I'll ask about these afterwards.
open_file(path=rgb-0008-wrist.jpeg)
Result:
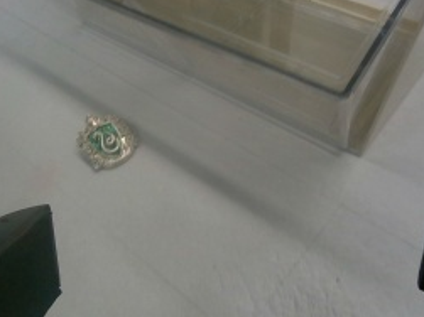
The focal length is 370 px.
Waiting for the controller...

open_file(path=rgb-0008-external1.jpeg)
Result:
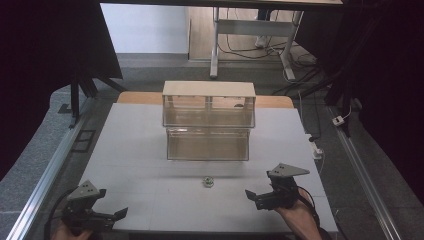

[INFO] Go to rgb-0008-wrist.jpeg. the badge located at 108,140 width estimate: 0.04 metres
